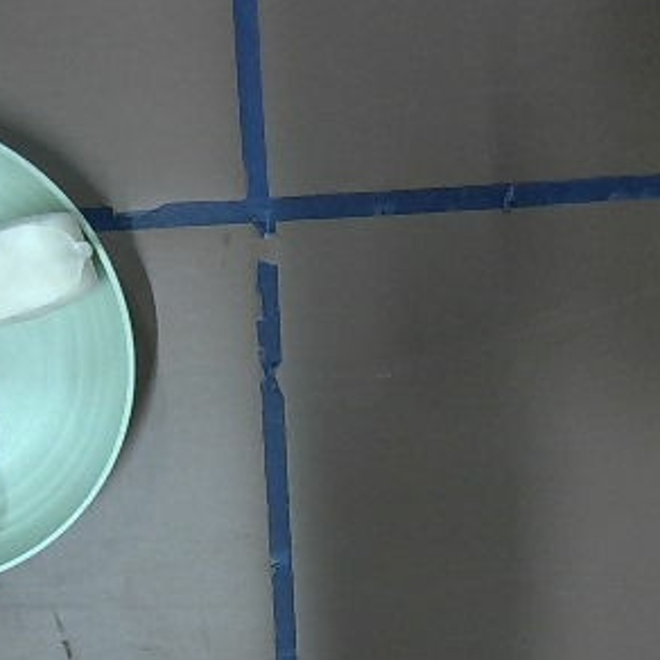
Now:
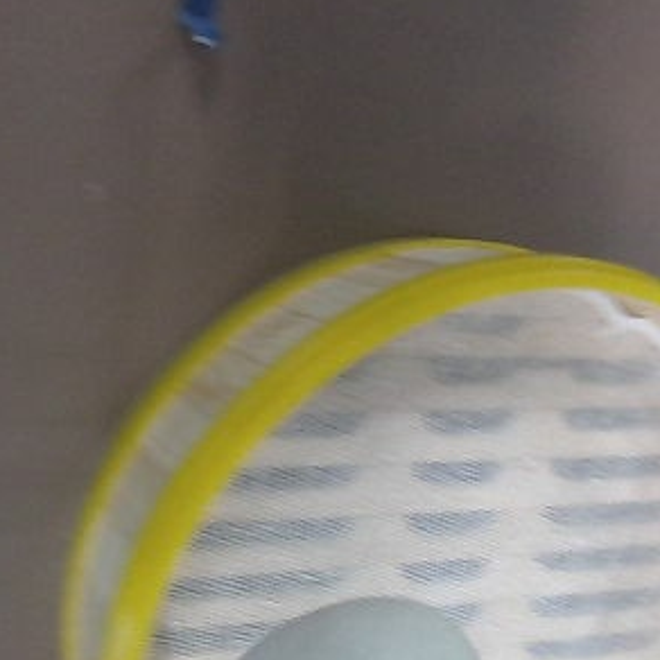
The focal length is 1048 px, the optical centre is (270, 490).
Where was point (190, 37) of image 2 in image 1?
out of view
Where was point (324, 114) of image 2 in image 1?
out of view
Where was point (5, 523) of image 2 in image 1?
out of view
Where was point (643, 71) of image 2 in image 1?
out of view
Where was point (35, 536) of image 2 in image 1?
out of view
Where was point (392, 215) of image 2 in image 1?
out of view
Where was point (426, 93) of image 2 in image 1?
out of view
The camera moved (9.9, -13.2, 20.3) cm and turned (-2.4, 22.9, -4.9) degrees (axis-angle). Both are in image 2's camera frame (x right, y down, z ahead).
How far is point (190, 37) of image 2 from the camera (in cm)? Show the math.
In image 1: out of view, so can't triangulate
Estimated depth ≈ 27.1 cm
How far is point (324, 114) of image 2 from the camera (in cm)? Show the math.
In image 1: out of view, so can't triangulate
Estimated depth ≈ 29.0 cm
